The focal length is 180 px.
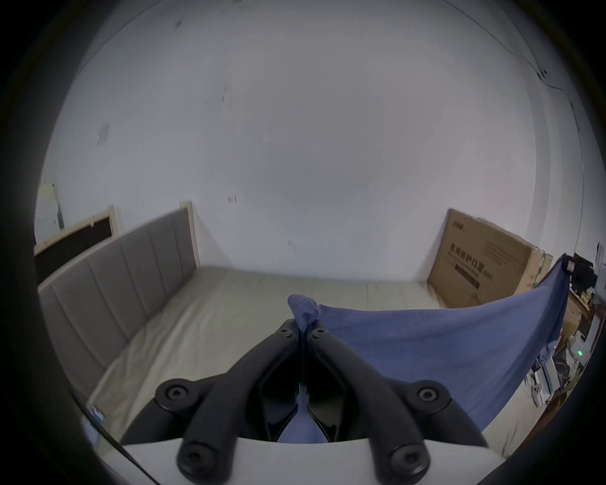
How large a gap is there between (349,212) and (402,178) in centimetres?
34.0

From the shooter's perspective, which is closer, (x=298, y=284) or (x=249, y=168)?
(x=249, y=168)

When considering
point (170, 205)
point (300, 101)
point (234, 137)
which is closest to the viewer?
point (300, 101)

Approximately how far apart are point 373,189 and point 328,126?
38.5cm

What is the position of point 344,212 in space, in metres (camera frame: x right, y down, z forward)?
(0.207, -0.159, 0.889)

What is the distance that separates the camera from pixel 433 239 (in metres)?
0.91

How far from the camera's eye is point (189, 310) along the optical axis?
644 mm

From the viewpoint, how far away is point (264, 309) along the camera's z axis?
0.73 meters

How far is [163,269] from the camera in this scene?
66.2 cm

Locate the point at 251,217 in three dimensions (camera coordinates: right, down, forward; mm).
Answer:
(-279, -136, 922)

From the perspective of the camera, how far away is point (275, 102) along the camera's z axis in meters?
0.69

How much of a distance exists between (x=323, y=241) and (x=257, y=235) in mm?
361

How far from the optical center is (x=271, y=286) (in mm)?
891

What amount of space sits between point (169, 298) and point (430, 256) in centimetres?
150.3

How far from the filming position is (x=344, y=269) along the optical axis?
100.4 cm

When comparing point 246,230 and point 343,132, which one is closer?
point 343,132

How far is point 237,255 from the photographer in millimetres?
1004

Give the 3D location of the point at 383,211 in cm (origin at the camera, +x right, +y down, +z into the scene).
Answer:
(42.3, -16.9, 87.3)

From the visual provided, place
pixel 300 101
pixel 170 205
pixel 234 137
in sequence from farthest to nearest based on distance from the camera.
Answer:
1. pixel 170 205
2. pixel 234 137
3. pixel 300 101

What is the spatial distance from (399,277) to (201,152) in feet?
4.50

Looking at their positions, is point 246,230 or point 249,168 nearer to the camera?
point 249,168

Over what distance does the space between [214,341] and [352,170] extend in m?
0.94

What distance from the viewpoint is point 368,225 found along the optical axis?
2.971ft
